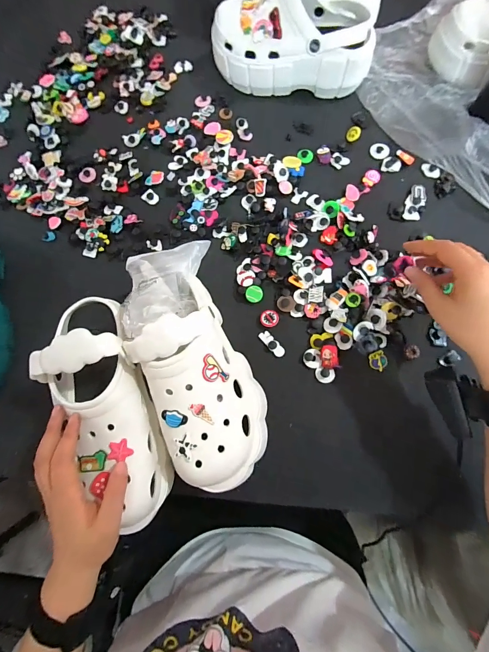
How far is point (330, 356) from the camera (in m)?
0.400
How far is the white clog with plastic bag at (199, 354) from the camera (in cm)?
35.3
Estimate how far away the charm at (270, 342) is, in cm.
41.6
